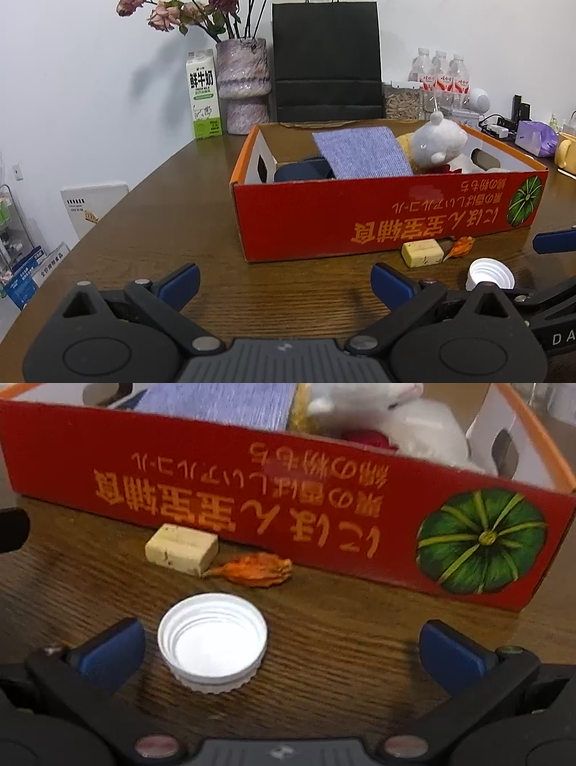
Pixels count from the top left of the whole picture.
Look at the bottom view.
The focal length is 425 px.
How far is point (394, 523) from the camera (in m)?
0.181
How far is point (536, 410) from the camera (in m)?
0.500
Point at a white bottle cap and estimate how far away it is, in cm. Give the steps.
Location: (212, 642)
Opposite edges: (158, 648), (267, 638)
Size in pixels = √((267 - 158)² + (648 - 638)²) = 109 px
True size ≈ 4.1 cm
Depth = focal length · true size / size in pixels = 425 · 4.1 / 109 = 16.0 cm
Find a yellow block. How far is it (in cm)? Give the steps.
Location: (182, 548)
Opposite edges: (176, 570), (187, 526)
Size in pixels = √((187 - 176)² + (570 - 526)²) = 45 px
True size ≈ 2.3 cm
Depth = focal length · true size / size in pixels = 425 · 2.3 / 45 = 21.7 cm
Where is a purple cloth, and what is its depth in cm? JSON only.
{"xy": [226, 385], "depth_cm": 27.3}
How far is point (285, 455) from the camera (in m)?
0.177
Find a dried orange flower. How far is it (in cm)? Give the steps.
Location: (255, 568)
Opposite edges: (208, 570), (292, 570)
Size in pixels = 292 - 208 = 84 px
True size ≈ 4.0 cm
Depth = focal length · true size / size in pixels = 425 · 4.0 / 84 = 20.2 cm
